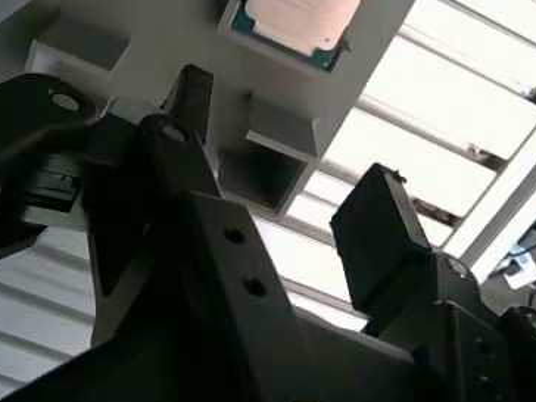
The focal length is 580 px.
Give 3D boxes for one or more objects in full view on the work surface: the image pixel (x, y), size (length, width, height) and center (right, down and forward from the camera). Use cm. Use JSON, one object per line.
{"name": "gray plastic block", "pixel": [273, 127], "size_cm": [3.2, 0.6, 4.4], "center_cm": [0.6, -3.5, 26.5]}

